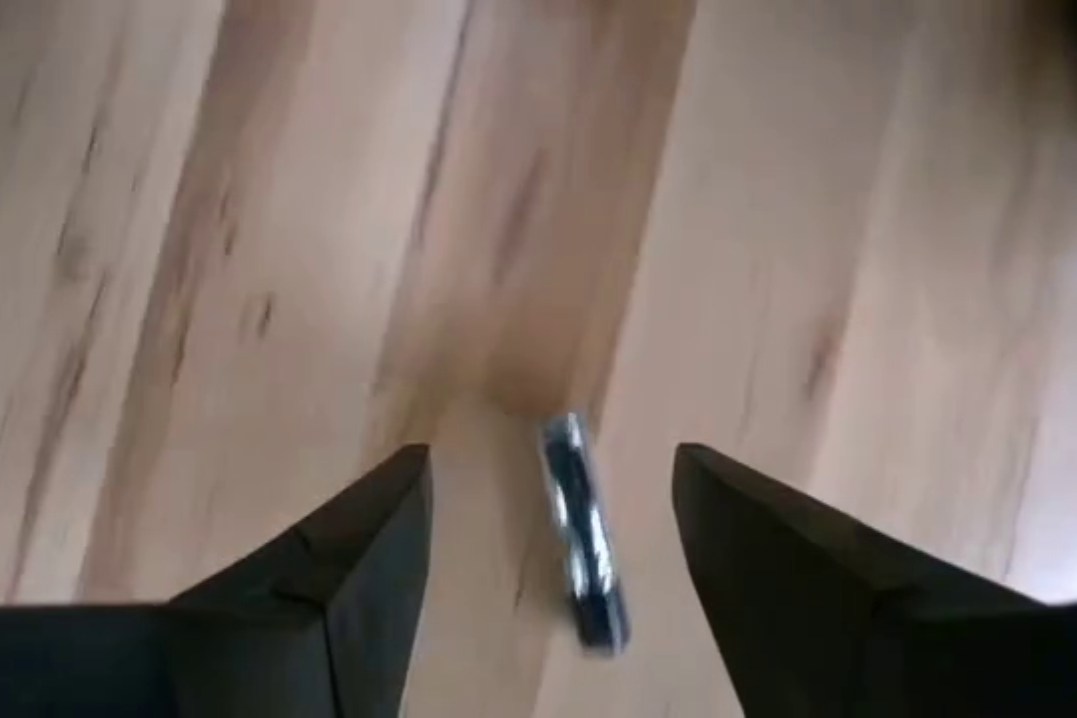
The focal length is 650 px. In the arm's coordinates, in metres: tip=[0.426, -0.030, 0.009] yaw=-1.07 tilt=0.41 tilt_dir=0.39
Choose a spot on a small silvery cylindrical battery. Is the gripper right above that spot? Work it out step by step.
Small silvery cylindrical battery: pixel (581, 533)
Going straight down, the gripper lands at: (551, 464)
Error right in the image ≈ 0.007 m
Error up in the image ≈ -0.013 m
Image right, in the arm's axes = (cos(yaw), sin(yaw)) = (cos(-1.07), sin(-1.07)) = (0.480, -0.877)
Image up, in the arm's axes = (-sin(yaw), cos(yaw)) = (0.877, 0.480)
Move = error right × image right + error up × image up = 0.007 × (0.480, -0.877) + (-0.013) × (0.877, 0.480) = (-0.008, -0.012) m
Target = tip + move = (0.426, -0.030) + (-0.008, -0.012) = (0.418, -0.042) m
Length of the move = √((-0.008)² + (-0.012)²) = 0.014 m
Lined up (within 0.02 m)? 0.014 < 0.02, so yes
